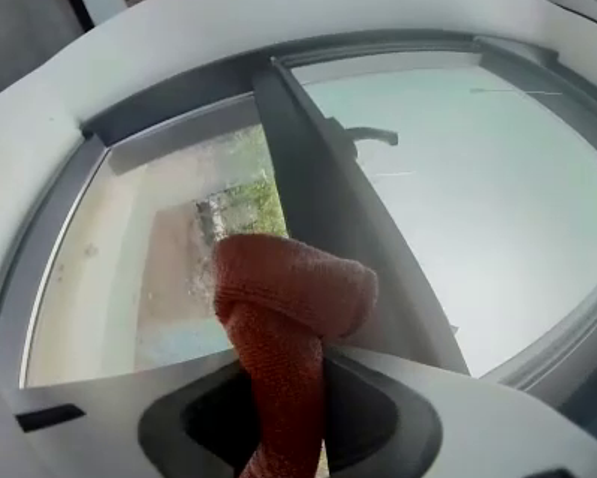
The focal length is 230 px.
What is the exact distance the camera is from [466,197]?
29.8 centimetres

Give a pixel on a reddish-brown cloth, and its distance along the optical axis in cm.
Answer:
(277, 346), 7.9 cm

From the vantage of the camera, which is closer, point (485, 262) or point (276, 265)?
point (276, 265)

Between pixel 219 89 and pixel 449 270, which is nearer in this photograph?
pixel 449 270

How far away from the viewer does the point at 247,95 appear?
64.4 centimetres

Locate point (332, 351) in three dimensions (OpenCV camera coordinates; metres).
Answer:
(0.015, 0.048, 0.091)

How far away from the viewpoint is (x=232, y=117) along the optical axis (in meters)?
0.684

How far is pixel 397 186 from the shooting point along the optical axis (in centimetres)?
32.4

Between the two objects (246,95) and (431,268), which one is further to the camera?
(246,95)

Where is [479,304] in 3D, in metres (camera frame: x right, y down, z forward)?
(0.208, 0.077, 0.218)

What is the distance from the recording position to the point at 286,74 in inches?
17.93

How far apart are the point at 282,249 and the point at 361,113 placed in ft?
1.571

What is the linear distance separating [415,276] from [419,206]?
0.561 feet

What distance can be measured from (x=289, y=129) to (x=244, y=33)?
19.16 inches

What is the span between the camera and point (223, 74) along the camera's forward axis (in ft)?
1.878

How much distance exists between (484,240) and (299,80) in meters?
0.643

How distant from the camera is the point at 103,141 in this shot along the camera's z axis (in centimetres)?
60.7

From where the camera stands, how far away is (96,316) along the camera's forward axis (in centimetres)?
54.7
